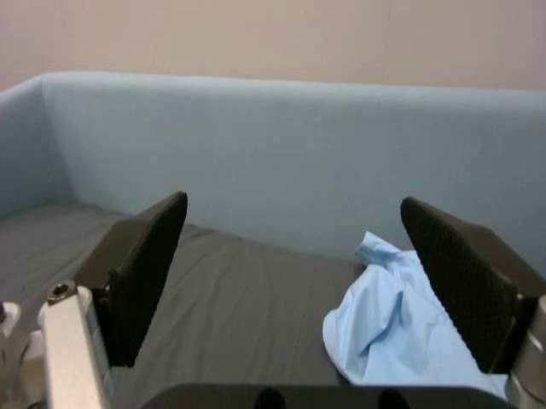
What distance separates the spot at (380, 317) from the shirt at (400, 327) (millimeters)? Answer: 30mm
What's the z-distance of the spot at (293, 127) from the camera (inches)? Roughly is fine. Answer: 29in
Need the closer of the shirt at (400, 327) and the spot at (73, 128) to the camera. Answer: the shirt at (400, 327)
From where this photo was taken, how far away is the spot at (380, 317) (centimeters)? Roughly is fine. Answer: 43cm
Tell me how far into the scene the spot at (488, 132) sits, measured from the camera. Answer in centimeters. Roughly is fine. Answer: 62cm
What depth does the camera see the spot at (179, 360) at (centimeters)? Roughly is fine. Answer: 42cm
